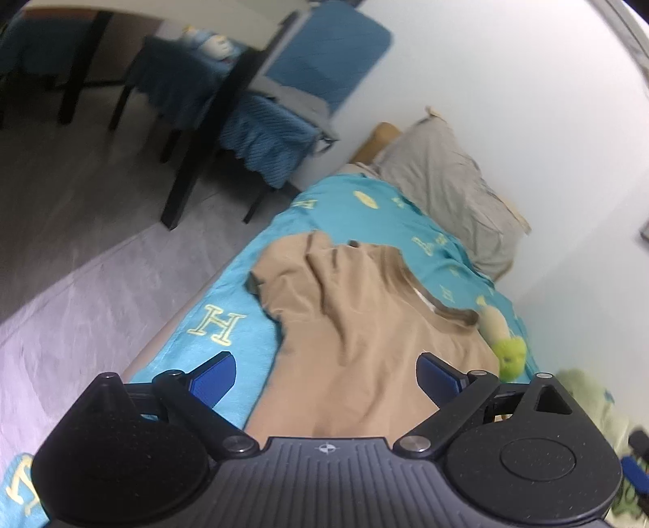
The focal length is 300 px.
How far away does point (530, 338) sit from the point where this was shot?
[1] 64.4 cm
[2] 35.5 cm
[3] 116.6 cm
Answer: 3
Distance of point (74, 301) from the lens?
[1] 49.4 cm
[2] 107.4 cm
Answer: 1
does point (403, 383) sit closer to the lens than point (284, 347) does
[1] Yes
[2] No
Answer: 2
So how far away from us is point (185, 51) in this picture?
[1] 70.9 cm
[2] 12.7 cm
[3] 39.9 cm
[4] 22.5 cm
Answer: 1
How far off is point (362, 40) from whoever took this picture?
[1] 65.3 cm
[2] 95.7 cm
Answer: 2
